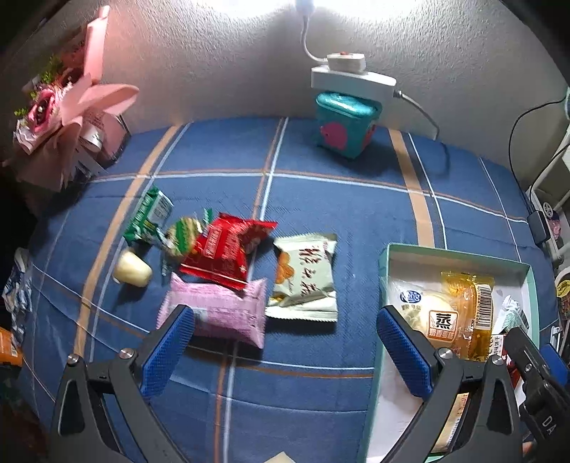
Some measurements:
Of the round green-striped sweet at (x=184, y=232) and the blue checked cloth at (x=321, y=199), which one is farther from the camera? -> That would be the blue checked cloth.
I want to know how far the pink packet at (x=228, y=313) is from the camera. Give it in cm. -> Estimated at 17.5 cm.
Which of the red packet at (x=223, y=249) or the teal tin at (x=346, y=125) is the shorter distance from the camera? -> It's the red packet.
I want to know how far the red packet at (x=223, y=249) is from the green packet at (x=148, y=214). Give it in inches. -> ~4.5 in
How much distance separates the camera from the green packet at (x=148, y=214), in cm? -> Looks like 21.8 cm.
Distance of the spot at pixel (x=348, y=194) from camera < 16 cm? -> No
